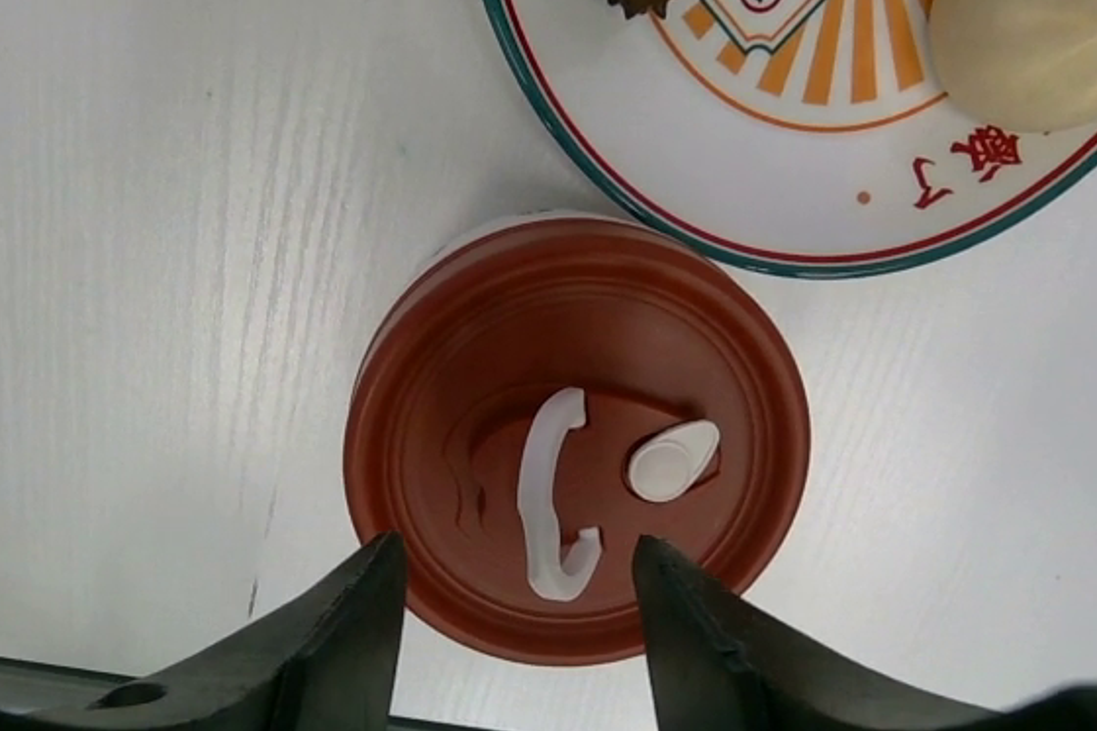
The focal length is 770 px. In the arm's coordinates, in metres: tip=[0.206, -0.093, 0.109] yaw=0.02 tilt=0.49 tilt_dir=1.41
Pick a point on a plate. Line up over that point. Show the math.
Plate: at (774, 124)
Spot straight below the gripper: (520, 525)
Offset right in the picture ≈ 0.076 m
Offset up in the picture ≈ 0.082 m
Picture right, in the arm's axes = (cos(yaw), sin(yaw)) = (cos(0.02), sin(0.02)) = (1.000, 0.020)
Picture up, in the arm's axes = (-sin(yaw), cos(yaw)) = (-0.020, 1.000)
Move = offset right · picture right + offset up · picture up = 0.076 · (1.000, 0.020) + 0.082 · (-0.020, 1.000) = (0.074, 0.084) m
Goal = tip + move = (0.206, -0.093) + (0.074, 0.084) = (0.280, -0.009) m
Length of the move = √(0.074² + 0.084²) = 0.112 m
Lined up before the move (within 0.02 m)? 0.112 ≥ 0.02, so no
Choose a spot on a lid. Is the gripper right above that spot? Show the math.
Lid: at (543, 320)
Spot straight below the gripper: (520, 525)
Offset right in the picture ≈ 0.008 m
Offset up in the picture ≈ 0.038 m
Picture right, in the arm's axes = (cos(yaw), sin(yaw)) = (cos(0.02), sin(0.02)) = (1.000, 0.020)
Picture up, in the arm's axes = (-sin(yaw), cos(yaw)) = (-0.020, 1.000)
Move = offset right · picture right + offset up · picture up = 0.008 · (1.000, 0.020) + 0.038 · (-0.020, 1.000) = (0.007, 0.038) m
Goal = tip + move = (0.206, -0.093) + (0.007, 0.038) = (0.213, -0.055) m
Length of the move = √(0.007² + 0.038²) = 0.039 m
Lined up (within 0.02 m)? 0.039 ≥ 0.02, so no
